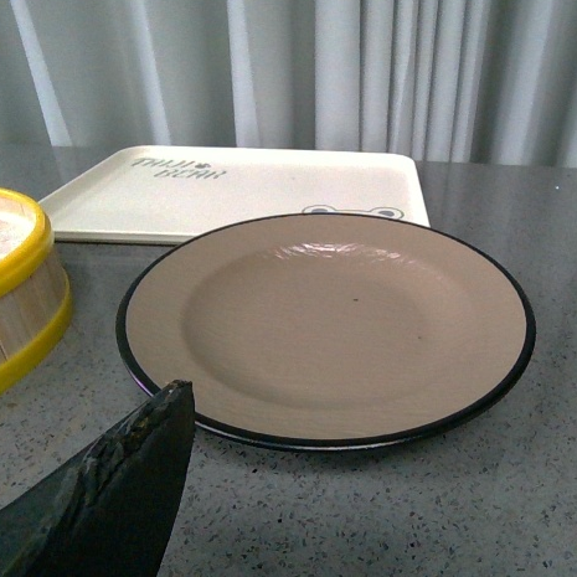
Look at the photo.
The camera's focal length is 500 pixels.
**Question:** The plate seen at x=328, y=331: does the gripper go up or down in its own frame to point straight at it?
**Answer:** down

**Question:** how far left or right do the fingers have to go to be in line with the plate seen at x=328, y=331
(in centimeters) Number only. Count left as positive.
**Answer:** 2

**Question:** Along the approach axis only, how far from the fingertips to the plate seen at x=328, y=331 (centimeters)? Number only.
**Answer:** 17

